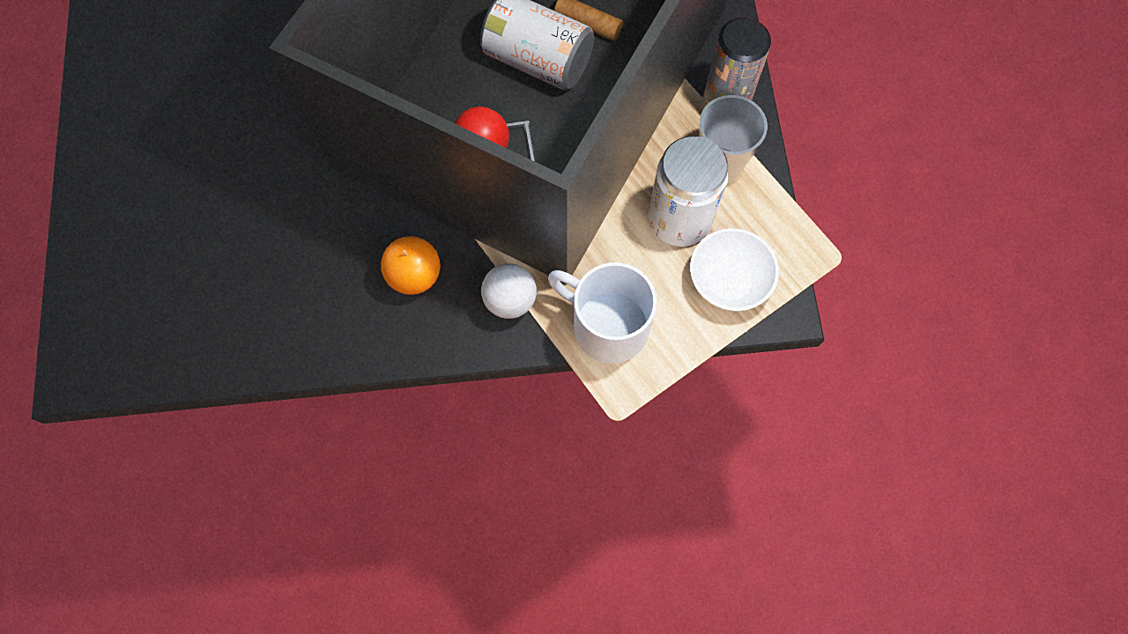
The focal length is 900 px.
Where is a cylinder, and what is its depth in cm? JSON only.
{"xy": [590, 18], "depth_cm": 104.1}
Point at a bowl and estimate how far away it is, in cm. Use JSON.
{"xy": [734, 269], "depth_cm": 96.4}
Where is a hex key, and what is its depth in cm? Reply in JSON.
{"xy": [527, 136], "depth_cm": 101.2}
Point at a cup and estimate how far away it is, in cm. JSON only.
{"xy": [734, 129], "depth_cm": 97.8}
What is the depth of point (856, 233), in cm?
173.7
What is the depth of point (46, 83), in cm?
185.3
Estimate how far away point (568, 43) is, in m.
0.973
